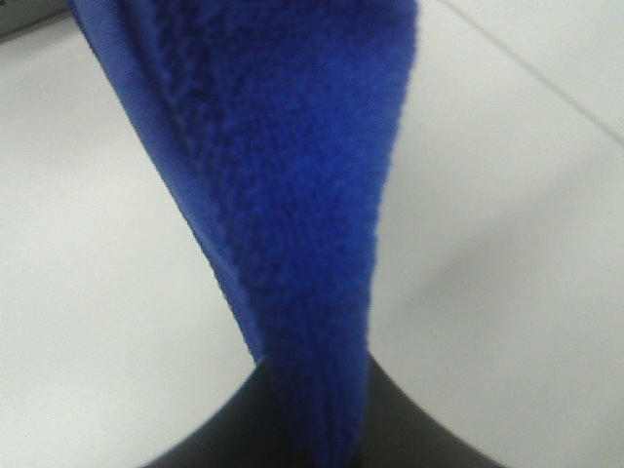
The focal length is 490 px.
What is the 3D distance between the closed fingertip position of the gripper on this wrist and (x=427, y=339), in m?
0.253

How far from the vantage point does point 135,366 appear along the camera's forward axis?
331 millimetres

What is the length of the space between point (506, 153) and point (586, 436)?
219 mm

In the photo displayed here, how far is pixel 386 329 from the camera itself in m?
0.353

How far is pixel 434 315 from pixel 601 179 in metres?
0.189

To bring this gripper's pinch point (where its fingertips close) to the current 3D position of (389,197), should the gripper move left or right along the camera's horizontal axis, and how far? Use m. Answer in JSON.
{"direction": "right", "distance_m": 0.062}

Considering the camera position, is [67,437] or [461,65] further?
[461,65]

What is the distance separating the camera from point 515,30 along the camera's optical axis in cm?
46.0

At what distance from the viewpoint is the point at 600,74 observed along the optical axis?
1.470 feet

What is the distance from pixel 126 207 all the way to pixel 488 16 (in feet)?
1.211

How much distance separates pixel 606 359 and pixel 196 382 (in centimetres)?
29.3

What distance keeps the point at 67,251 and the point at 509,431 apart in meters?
0.336

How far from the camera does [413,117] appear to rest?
0.421m

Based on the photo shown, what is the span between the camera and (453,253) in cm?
37.7

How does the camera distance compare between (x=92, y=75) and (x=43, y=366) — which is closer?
(x=43, y=366)

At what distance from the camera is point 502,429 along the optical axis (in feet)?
1.102

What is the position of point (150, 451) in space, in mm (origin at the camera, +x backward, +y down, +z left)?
(-313, 149, 103)

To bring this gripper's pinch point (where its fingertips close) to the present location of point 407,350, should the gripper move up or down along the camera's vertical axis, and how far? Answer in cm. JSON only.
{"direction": "down", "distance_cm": 6.4}

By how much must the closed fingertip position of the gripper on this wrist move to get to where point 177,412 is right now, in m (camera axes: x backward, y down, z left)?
(-0.202, 0.097, 0.088)

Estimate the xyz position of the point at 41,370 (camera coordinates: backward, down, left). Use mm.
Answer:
(-326, 101, 179)

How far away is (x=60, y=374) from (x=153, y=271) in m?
0.088

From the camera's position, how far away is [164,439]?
12.46 inches

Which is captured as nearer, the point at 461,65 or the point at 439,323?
the point at 439,323

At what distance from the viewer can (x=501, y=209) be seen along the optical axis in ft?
1.296

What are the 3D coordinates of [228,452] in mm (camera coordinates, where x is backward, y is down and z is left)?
(-62, 30, 11)
